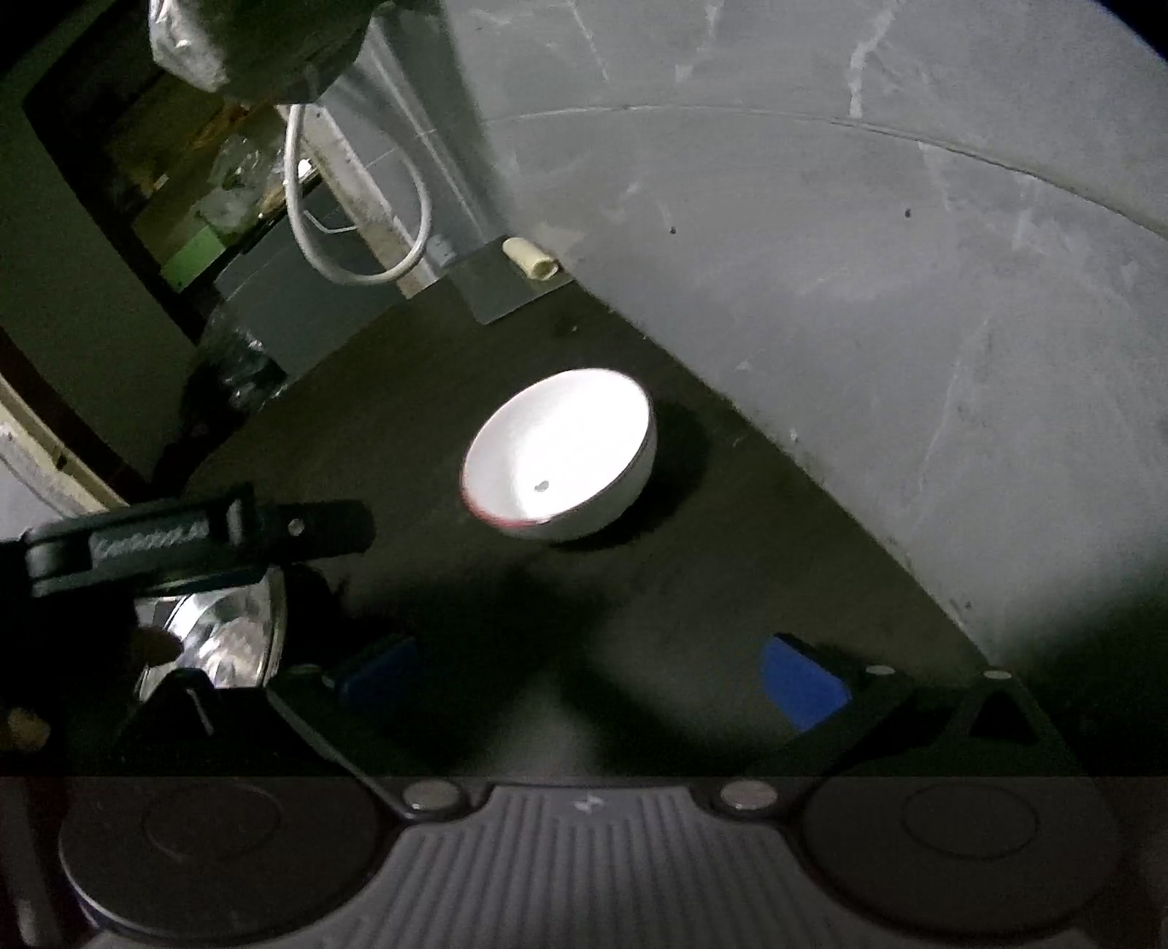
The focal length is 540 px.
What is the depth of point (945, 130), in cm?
6.2
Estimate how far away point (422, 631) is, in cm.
24.2
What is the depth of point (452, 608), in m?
0.243
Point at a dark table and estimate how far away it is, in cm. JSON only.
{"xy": [409, 512], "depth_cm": 30.0}
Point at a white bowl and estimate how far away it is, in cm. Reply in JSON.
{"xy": [563, 457], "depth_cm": 25.2}
